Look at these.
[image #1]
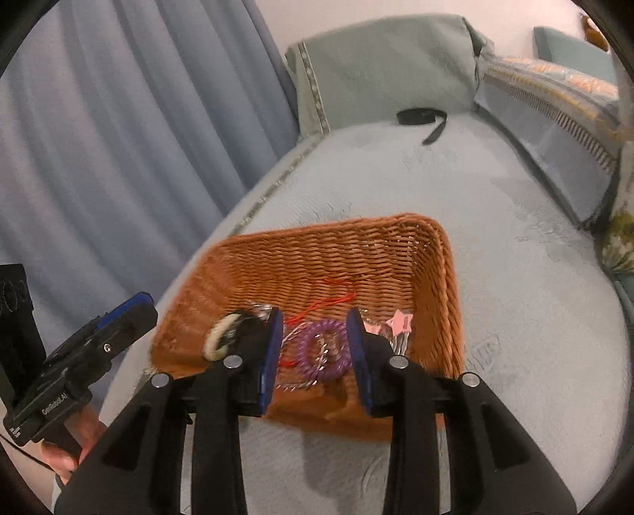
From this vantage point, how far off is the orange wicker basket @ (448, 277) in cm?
Approximately 15.7 cm
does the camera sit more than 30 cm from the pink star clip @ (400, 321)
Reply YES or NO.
NO
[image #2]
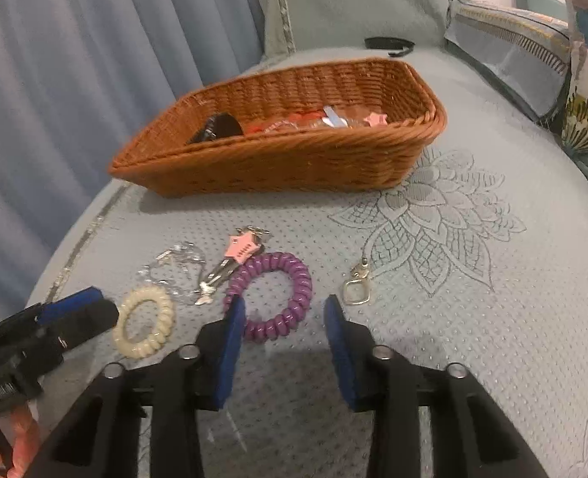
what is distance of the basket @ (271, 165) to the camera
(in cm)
Approximately 17.0 cm
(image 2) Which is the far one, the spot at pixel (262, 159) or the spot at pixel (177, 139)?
The spot at pixel (177, 139)
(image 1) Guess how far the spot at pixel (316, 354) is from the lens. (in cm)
Approximately 19.2 cm
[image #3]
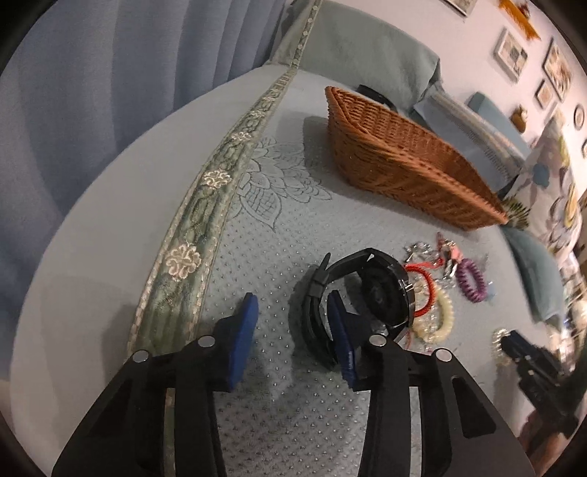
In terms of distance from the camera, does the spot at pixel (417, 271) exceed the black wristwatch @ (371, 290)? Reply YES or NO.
YES
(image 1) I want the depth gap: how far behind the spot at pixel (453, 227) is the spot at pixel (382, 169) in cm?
Approximately 18.4 cm
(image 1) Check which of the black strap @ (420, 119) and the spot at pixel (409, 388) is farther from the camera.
The black strap @ (420, 119)
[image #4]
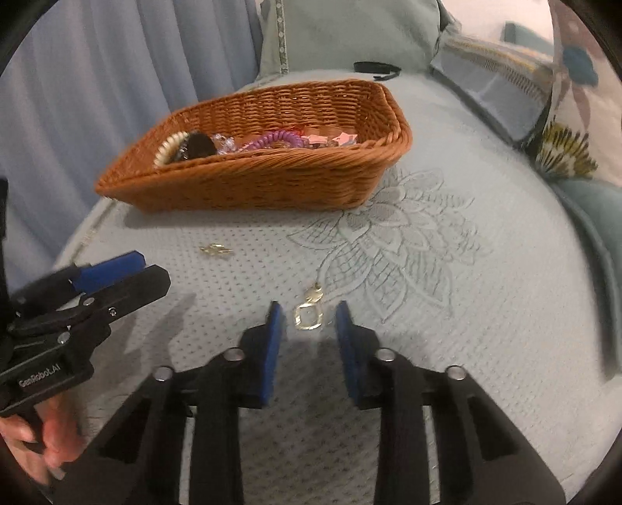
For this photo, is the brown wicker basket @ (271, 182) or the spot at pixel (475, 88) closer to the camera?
The brown wicker basket @ (271, 182)
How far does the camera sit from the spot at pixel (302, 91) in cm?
Approximately 23.6 cm
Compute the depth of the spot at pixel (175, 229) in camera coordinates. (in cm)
Approximately 19.0 cm
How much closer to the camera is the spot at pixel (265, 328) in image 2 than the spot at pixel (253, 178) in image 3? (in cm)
6.4 cm
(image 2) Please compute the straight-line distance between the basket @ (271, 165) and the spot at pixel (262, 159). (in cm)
Approximately 0.9 cm
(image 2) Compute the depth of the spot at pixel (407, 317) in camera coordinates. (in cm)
Approximately 12.0 cm
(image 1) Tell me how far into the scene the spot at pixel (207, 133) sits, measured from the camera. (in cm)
Approximately 59.1 cm
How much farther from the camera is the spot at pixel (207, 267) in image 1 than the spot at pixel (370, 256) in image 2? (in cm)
14.9 cm
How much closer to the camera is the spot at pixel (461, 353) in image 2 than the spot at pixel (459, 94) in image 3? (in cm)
80.7 cm
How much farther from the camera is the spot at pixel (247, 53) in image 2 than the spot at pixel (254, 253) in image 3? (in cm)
69.8 cm
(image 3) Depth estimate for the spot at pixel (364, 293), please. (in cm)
Approximately 13.8 cm
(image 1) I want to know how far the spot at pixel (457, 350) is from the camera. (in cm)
Approximately 11.9 cm
